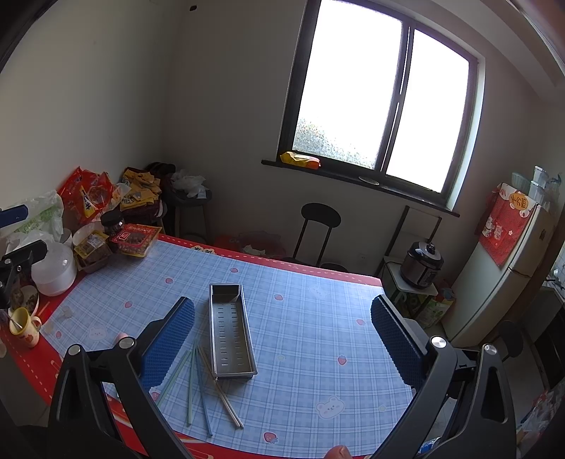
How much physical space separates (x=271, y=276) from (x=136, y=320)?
457mm

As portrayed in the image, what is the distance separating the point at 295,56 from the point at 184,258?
4.378ft

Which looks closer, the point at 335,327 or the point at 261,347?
the point at 261,347

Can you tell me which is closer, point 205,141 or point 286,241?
point 205,141

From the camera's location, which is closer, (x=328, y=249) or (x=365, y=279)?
(x=365, y=279)

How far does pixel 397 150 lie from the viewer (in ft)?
4.34

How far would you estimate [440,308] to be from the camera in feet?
4.46

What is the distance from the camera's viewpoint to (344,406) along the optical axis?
0.37 m

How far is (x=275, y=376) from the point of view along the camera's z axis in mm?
430

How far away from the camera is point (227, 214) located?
1517 mm

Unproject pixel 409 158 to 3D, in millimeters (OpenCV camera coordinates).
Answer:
(950, -567, 1337)

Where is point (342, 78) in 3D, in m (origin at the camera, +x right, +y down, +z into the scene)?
(0.398, -1.023, 1.113)

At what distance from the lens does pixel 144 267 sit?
2.097 ft

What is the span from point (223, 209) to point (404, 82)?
1.59 meters

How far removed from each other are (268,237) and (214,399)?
1.25 m

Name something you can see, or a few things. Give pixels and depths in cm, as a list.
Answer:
- chopsticks (202, 394): 35.1 cm
- tray (231, 331): 51.7 cm

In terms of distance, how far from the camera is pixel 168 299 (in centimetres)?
55.8

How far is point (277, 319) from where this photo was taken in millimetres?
582
